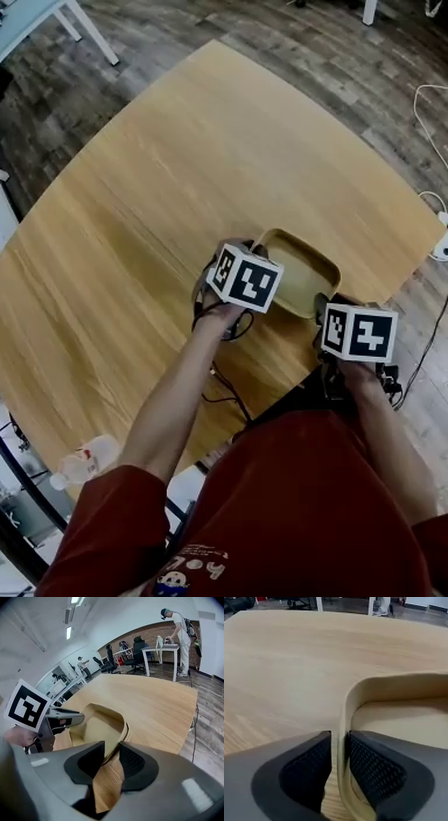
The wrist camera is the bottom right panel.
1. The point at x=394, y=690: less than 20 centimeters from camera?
yes
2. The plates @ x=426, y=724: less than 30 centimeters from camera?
yes
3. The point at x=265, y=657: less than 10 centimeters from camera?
no
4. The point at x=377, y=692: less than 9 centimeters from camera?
no
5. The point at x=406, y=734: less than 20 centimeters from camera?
yes
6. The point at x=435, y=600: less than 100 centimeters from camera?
no
